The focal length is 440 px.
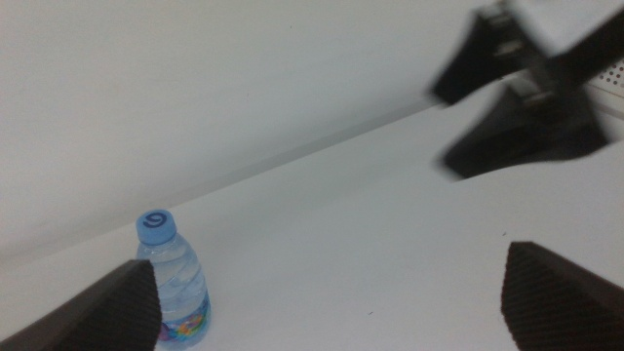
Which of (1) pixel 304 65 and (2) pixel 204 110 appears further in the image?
(1) pixel 304 65

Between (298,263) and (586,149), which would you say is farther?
(298,263)

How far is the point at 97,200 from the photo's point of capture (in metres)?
0.638

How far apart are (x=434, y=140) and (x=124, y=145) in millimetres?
499

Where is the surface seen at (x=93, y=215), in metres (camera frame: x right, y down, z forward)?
(-0.325, 0.055, 0.646)

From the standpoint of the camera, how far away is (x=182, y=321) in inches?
17.29

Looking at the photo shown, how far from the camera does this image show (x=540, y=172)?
0.708 meters

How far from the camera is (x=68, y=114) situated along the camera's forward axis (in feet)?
1.797

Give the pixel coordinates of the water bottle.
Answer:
(173, 282)

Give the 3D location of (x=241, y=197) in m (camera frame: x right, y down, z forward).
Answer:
(-0.112, 0.028, 0.659)

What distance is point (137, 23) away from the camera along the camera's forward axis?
0.542 meters

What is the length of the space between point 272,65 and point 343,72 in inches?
5.77

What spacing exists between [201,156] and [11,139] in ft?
0.839

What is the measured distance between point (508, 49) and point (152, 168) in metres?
0.535

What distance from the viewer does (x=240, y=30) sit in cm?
62.6

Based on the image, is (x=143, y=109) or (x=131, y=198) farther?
(x=131, y=198)

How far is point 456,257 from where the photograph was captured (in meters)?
0.568

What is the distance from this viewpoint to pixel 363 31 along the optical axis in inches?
29.49
